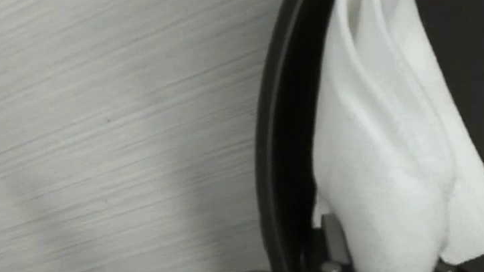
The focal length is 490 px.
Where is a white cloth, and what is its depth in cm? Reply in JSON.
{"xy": [395, 147], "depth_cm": 13.3}
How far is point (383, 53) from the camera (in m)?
0.135
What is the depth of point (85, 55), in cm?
22.6
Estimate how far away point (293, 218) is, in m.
0.190
